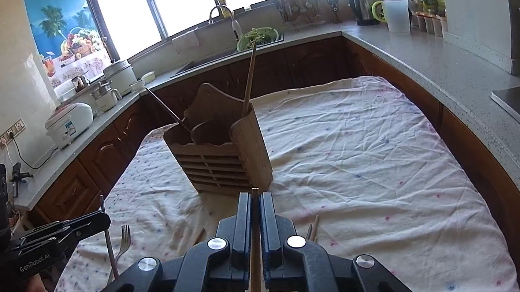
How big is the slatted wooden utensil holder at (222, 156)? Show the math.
True span ≈ 18.3 cm
Edges: (198, 89), (230, 194)
Span in pixels = sqrt((230 - 198)^2 + (194 - 89)^2) = 110 px
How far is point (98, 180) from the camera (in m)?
1.025
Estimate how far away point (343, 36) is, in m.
1.097
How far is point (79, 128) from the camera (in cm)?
110.4
